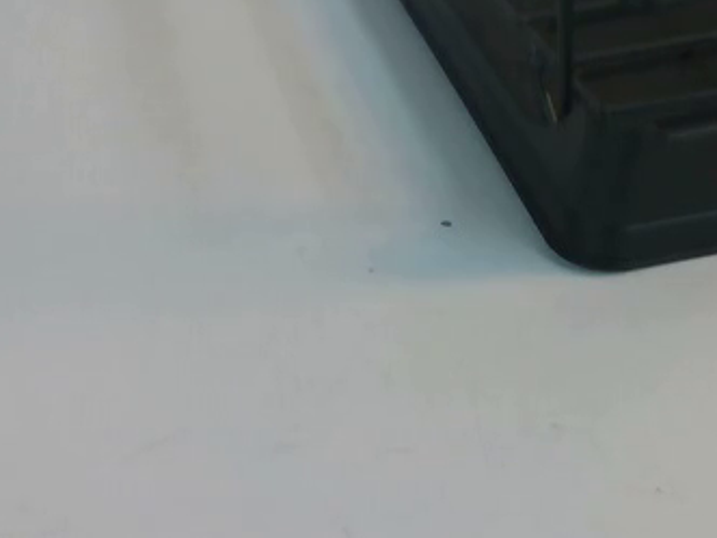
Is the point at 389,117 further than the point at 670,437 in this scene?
Yes

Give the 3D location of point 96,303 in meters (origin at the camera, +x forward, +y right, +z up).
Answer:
(0.372, -0.074, -0.010)

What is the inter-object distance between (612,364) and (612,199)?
0.155 feet

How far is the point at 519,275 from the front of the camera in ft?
1.210

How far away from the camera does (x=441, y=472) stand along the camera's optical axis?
311 mm

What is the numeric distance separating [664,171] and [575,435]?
80 millimetres

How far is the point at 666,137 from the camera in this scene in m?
0.348

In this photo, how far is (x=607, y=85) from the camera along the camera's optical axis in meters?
0.394

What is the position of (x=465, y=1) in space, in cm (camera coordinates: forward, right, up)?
(43.0, 3.5, 8.7)

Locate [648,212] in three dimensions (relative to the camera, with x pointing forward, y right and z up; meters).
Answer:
(0.357, 0.079, 0.015)

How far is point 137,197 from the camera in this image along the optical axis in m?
0.412

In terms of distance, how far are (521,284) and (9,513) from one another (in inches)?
5.91

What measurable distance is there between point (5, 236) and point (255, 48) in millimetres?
130

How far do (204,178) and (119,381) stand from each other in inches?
3.74

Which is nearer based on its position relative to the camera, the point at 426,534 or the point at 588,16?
the point at 426,534

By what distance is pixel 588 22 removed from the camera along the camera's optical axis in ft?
1.368

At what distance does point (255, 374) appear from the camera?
1.127 feet

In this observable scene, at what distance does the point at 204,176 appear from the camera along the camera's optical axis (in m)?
0.419

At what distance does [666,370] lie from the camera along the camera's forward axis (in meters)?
0.333

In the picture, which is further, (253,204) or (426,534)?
(253,204)

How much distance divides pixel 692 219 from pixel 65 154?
0.203m
